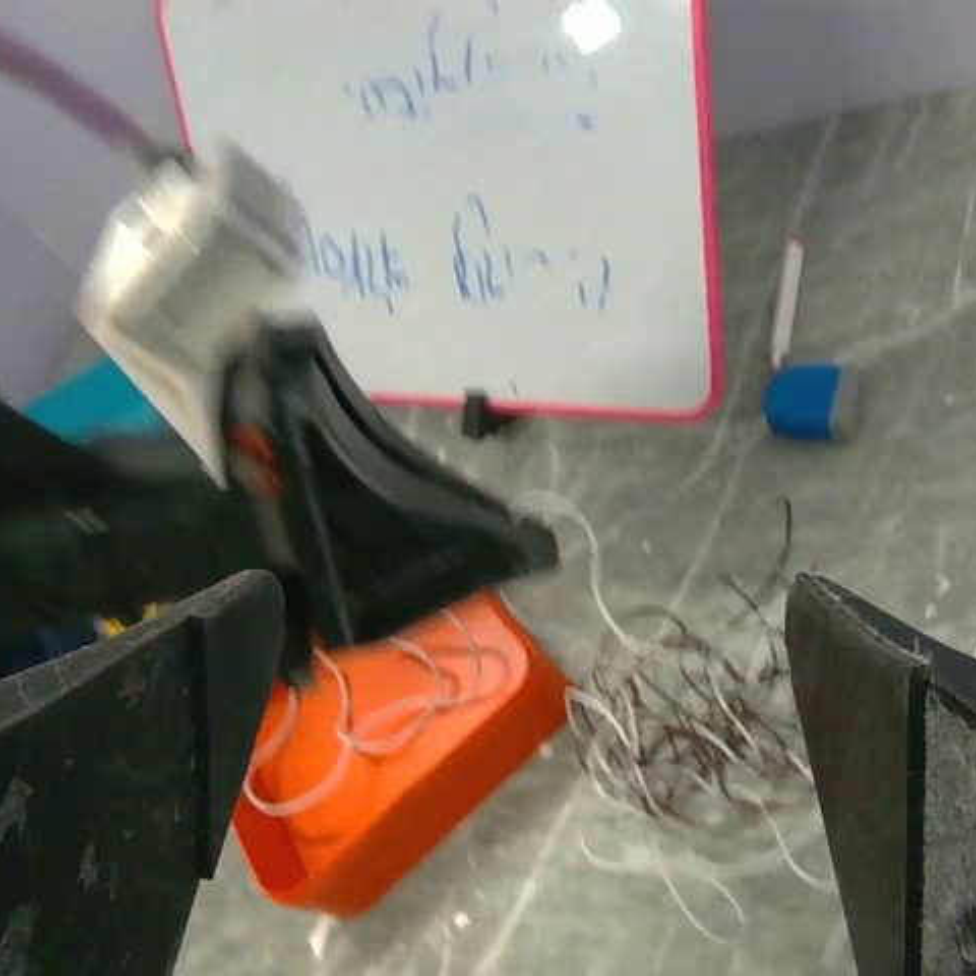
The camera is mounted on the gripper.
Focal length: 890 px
Input: Suppose another picture is butted against this photo's right edge. Is the blue eraser at pixel 816,387 nearer that shared border than the opposite edge?
Output: yes
Input: Judged from the camera's view, is the sentence 'the blue eraser at pixel 816,387 is not on the gripper's left' false or true?
Output: true
